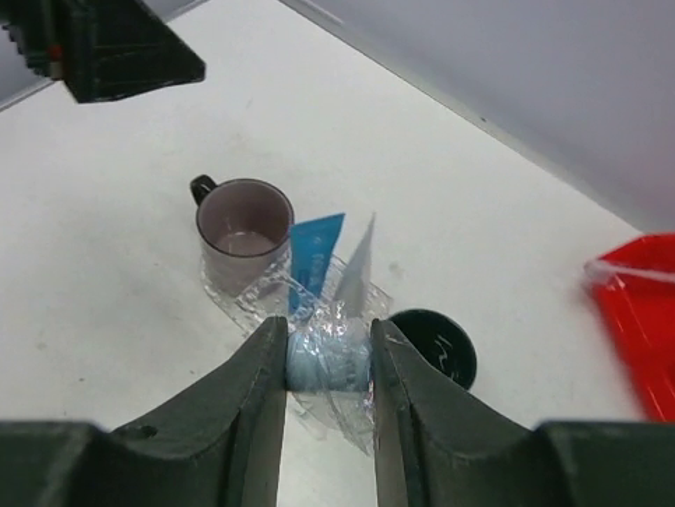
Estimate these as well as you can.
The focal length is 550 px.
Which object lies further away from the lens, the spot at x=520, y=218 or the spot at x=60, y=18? The spot at x=520, y=218
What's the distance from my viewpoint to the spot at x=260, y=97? 72.1 centimetres
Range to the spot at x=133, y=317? 53.5 centimetres
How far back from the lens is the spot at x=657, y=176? 65.2 centimetres
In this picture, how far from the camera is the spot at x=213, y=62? 74.7 centimetres
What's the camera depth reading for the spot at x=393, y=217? 63.9 centimetres
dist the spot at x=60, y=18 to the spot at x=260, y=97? 44.6 centimetres
